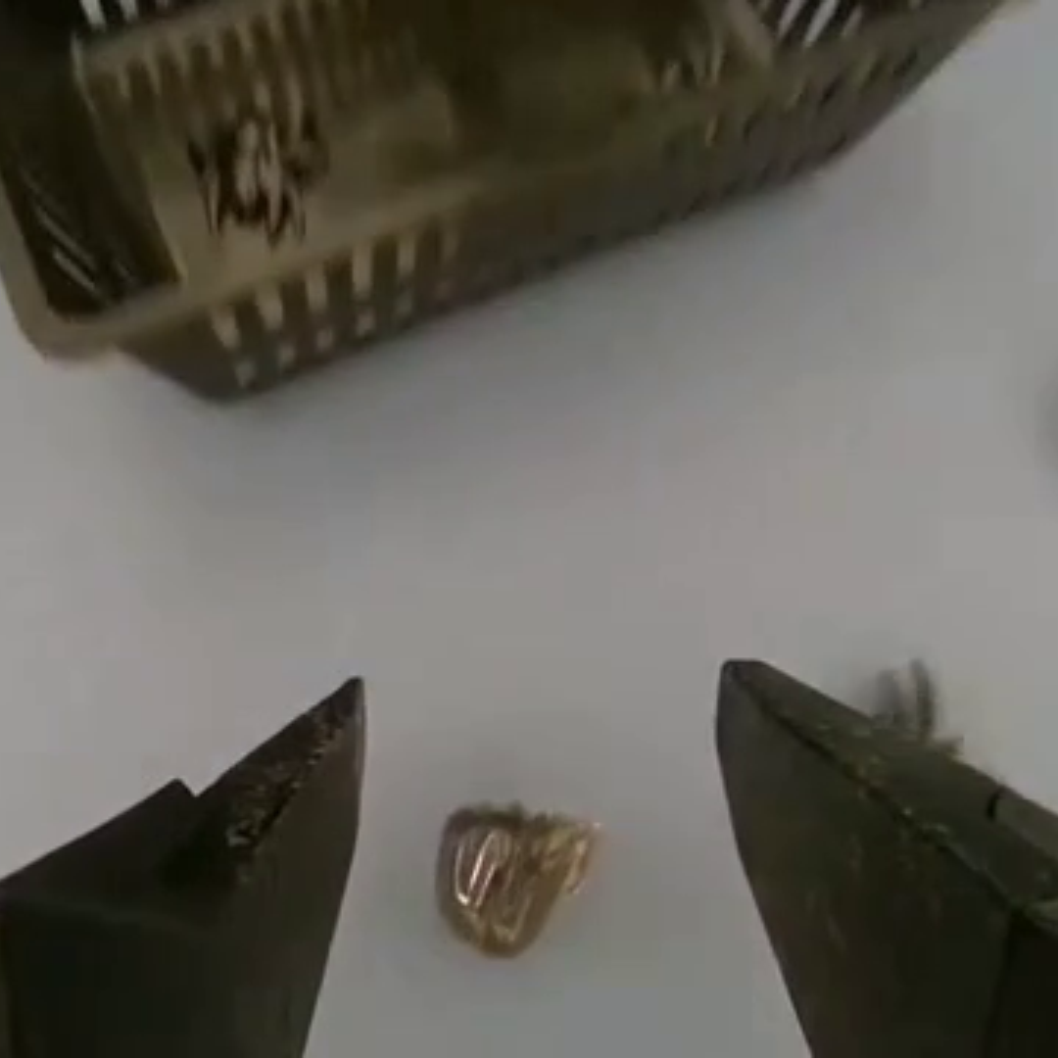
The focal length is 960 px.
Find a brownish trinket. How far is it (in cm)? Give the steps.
Pixel: (518, 853)
Opposite edges: (490, 954), (526, 812)
Size in the image = √((526 − 490)² + (954 − 812)²) = 146 px
Physical size ≈ 2.0 cm
Depth = focal length × physical size ÷ size in the image = 960 × 2.0 ÷ 146 = 13.2 cm
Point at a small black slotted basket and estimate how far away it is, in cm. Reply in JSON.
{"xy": [277, 174], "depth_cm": 18.0}
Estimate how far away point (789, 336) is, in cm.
17.2
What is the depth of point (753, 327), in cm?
17.3
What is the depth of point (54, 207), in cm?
13.9
